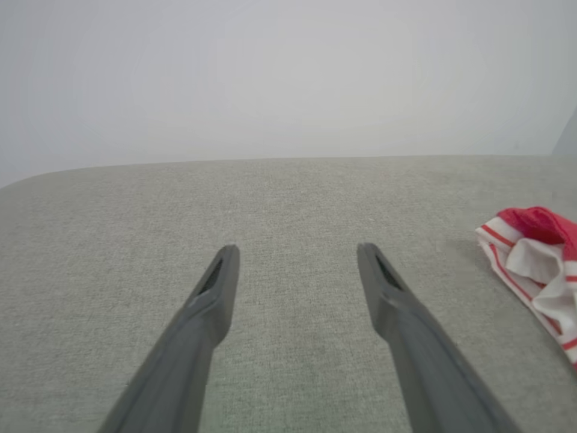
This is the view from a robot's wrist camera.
I want to know how far the spot at pixel x=268, y=139 is from the camera. Round it.
0.57 m.

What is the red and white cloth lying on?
A grey, flat surface

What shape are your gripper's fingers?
They are long and narrow, with rounded tips.

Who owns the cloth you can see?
I can't tell from the photo who owns it.

From the camera's viewpoint, is the spot at pixel x=263, y=148 closer in than the spot at pixel x=189, y=313?
No.

Work out how far the pale wall near x=277, y=71 is from the camera's viewpoint. Round it.
0.50 m.

